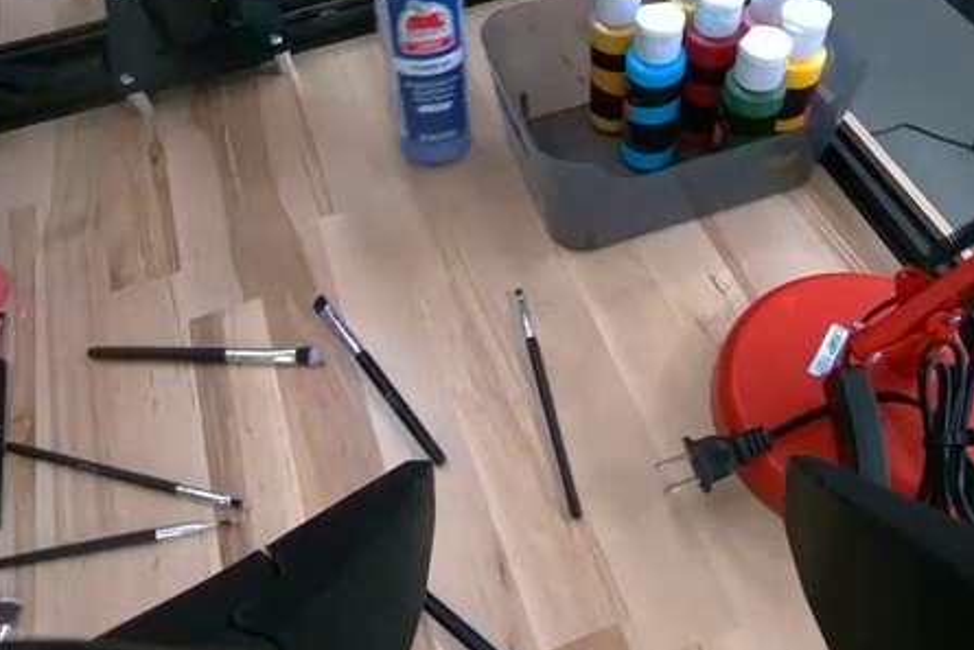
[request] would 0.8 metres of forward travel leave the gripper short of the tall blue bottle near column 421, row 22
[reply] No
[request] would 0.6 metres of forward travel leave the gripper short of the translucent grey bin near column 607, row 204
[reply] No
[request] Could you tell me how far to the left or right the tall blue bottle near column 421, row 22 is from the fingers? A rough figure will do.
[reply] Left by 3 inches
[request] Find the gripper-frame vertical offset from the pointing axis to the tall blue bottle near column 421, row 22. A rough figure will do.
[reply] Up by 4 inches
